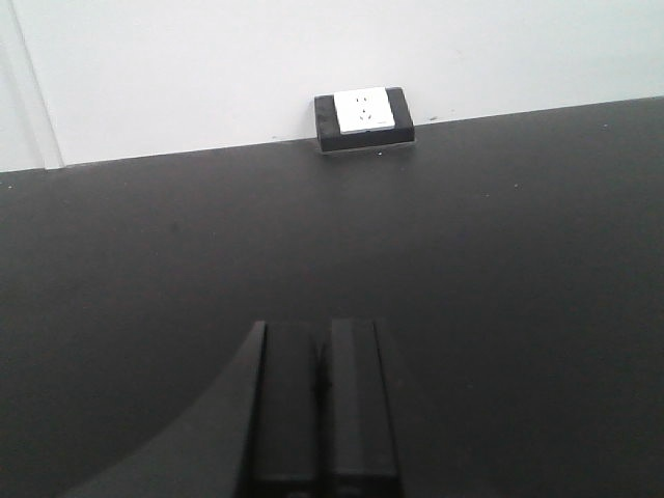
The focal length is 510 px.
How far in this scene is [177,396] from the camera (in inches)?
13.59

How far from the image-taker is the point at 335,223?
0.563 meters

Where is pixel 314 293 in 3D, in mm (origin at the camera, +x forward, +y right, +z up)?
(443, -3, -57)

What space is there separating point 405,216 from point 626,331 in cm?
25.0

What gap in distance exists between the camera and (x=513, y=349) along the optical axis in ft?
1.170

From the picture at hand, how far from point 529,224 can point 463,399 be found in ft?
0.852

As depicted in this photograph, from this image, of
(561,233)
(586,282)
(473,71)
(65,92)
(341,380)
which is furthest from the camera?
(473,71)

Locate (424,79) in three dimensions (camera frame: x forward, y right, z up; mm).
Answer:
(847, 177, 246)

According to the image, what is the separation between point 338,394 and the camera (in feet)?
0.293

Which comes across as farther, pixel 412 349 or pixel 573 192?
pixel 573 192

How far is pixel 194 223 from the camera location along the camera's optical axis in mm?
597

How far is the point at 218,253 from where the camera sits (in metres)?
0.524

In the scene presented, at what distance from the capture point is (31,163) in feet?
2.735

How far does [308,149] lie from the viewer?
811 mm

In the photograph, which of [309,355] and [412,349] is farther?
[412,349]

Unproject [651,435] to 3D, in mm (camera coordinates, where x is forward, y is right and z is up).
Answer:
(283, 185, -115)

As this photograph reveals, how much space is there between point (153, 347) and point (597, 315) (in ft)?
1.100

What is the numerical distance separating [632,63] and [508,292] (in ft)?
2.217

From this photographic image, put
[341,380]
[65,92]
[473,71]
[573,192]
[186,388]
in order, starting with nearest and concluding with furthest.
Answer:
[341,380], [186,388], [573,192], [65,92], [473,71]

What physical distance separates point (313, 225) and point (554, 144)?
15.51 inches

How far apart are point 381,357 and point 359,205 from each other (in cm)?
50.5

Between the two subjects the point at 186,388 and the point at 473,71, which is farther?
the point at 473,71

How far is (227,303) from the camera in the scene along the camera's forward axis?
0.440 metres
